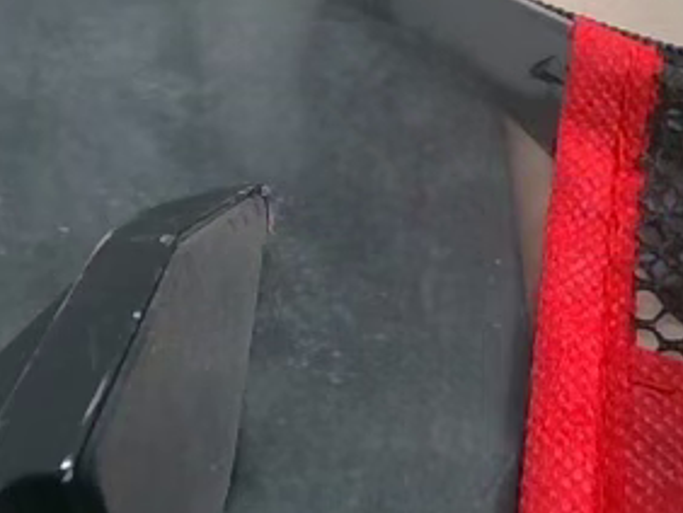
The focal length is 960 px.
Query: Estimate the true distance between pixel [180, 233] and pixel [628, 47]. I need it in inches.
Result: 2.8
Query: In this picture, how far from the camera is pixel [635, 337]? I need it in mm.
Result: 111
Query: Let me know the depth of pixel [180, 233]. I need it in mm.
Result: 84
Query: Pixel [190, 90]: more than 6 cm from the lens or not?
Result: yes
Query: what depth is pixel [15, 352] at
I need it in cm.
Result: 7.3
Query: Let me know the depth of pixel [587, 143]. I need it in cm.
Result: 11.9
